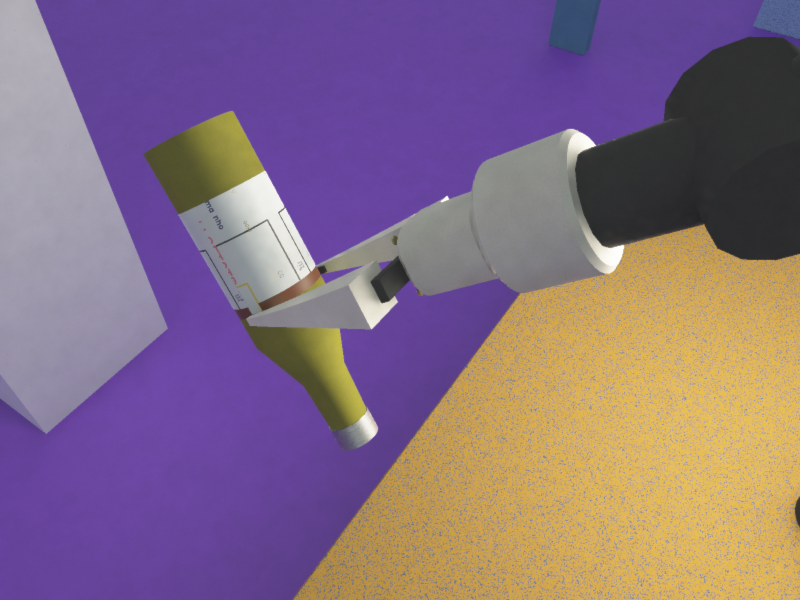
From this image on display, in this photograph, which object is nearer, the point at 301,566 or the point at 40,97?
the point at 40,97

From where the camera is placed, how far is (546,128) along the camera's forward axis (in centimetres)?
223.9

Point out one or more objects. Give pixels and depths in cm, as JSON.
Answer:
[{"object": "bottle", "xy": [258, 260], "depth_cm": 40.4}]

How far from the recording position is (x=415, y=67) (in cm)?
248.4

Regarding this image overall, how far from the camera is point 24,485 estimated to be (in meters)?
1.394

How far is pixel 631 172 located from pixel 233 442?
132.1 centimetres

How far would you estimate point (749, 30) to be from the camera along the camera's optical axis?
269.0 centimetres

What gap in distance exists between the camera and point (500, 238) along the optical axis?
307 millimetres

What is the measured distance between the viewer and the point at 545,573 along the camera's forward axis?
0.680 m

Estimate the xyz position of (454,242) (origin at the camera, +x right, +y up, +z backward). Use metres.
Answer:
(0.027, 0.028, -0.329)

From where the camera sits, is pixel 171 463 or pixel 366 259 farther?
pixel 171 463

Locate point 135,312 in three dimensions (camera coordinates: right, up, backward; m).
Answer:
(-0.607, -0.029, -1.541)

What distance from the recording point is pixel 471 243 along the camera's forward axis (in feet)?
1.066

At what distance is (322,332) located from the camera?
42.8cm

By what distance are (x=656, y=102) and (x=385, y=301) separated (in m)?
2.305

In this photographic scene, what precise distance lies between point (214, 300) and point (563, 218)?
5.064 ft

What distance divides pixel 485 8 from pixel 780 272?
2185mm

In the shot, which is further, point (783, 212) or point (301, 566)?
point (301, 566)
